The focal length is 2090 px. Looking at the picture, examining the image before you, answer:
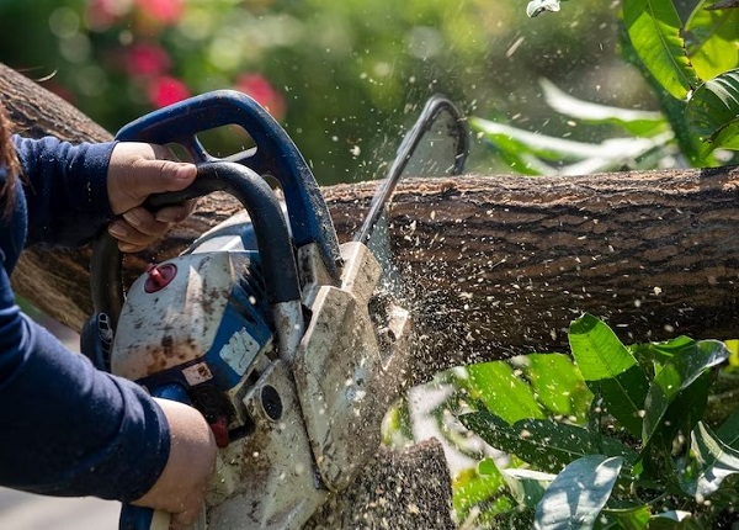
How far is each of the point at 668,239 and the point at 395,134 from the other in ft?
13.6

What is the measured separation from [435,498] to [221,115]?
3.01ft

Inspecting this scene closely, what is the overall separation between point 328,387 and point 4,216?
636 mm

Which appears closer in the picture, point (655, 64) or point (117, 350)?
point (117, 350)

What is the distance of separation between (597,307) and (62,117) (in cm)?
164

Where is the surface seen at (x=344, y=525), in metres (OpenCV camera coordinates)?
(-0.04, 0.45, 3.58)

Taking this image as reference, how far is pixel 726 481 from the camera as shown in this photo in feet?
12.3

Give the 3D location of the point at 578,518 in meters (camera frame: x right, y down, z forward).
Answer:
(0.34, 0.42, 3.46)

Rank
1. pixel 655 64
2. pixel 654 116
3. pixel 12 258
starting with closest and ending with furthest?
pixel 12 258 < pixel 655 64 < pixel 654 116

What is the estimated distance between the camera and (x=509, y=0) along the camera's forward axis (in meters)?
9.91

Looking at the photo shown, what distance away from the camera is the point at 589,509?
348cm

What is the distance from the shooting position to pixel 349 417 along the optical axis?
11.5ft

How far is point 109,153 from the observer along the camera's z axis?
12.7 feet

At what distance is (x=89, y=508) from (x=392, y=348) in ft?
15.5

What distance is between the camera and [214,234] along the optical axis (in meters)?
4.01

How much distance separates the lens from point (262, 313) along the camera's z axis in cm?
350

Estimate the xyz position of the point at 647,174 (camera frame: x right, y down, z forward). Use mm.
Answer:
(586, -191, 4418)

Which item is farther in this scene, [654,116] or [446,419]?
[654,116]

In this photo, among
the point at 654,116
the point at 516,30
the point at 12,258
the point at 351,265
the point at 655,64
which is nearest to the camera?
the point at 12,258

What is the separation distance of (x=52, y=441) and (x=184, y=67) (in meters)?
6.83

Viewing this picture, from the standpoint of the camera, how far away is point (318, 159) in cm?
916

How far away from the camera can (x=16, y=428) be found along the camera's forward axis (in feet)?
8.98
